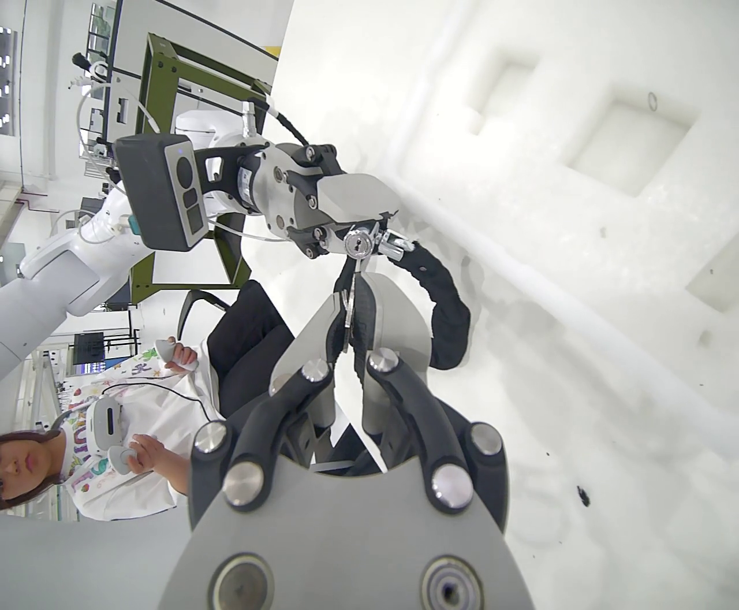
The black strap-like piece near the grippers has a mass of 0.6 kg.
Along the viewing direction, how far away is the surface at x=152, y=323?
Approx. 171.3 in
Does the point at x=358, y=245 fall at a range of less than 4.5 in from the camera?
Nope
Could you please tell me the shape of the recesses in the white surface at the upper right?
The recesses are roughly rectangular.
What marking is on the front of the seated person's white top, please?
Colourful prints and lettering
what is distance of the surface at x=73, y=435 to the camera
Approx. 27.1 in
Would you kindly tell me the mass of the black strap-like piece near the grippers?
Its mass is 0.6 kg.
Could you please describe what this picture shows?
A robot gripper and a second robotic arm meet over a white surface around a small metal item with a black strap-like piece, while a seated person holding white controllers is visible at the left.
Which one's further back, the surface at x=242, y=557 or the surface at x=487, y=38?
The surface at x=487, y=38
